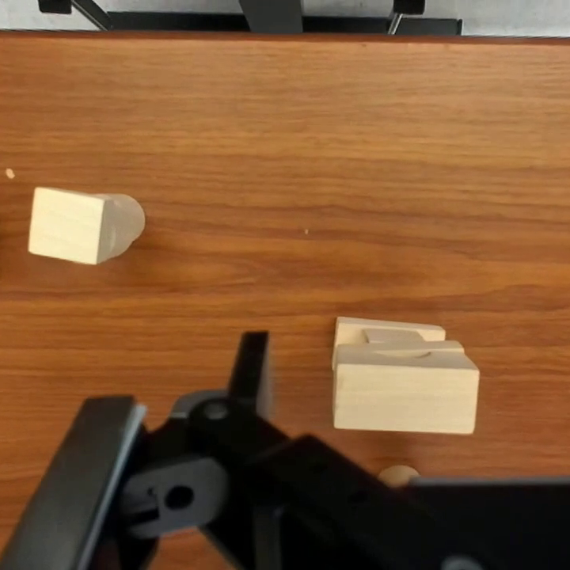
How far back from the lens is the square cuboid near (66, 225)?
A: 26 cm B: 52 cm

A

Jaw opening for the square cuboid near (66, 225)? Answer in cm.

3 cm

